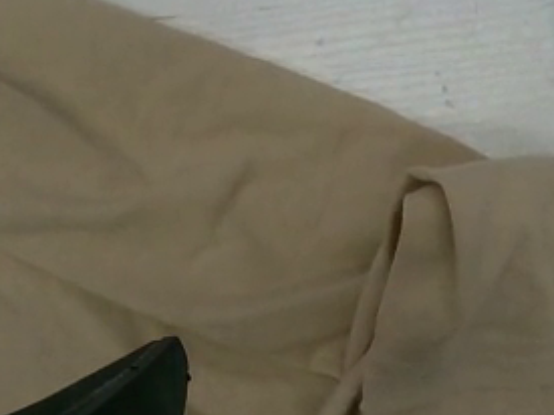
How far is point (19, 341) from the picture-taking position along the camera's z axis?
275 millimetres

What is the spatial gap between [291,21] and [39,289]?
0.121 m

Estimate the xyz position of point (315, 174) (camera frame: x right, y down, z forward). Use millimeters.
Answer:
(13, -11, 269)

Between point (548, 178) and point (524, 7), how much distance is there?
74 millimetres

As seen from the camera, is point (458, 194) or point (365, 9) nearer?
point (458, 194)

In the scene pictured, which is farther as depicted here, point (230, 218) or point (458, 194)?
point (230, 218)

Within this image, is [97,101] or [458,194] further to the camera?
[97,101]

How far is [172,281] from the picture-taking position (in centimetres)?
27.2

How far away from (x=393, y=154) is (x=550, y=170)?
0.193 ft

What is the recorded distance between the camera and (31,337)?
275 mm

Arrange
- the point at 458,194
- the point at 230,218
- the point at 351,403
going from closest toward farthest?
the point at 458,194, the point at 351,403, the point at 230,218

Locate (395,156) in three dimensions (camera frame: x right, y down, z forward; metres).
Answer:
(0.040, -0.017, 0.267)

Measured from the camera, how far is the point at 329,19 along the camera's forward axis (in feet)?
0.881

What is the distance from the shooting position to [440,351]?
22.1 centimetres

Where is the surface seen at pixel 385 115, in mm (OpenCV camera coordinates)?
(37, -31, 267)

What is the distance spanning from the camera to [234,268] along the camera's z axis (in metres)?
0.272

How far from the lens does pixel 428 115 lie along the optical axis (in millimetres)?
268

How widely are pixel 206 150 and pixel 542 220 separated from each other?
113 mm

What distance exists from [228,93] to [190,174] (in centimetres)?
2.9

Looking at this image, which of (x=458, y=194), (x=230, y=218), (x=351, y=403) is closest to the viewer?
(x=458, y=194)

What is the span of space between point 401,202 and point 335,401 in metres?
0.074

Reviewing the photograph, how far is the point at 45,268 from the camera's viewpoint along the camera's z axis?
0.899 feet

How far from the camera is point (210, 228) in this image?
0.891 feet
